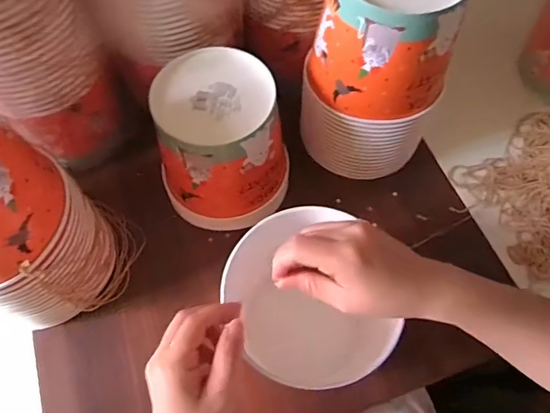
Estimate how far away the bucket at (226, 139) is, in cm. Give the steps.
Edge pixels: (218, 46), (218, 231)
True size ~ 21.4 cm
Size in the image = 231 - 46 = 185 px
Focal length ~ 440 px
Depth = focal length * true size / size in the image = 440 * 21.4 / 185 = 50.9 cm
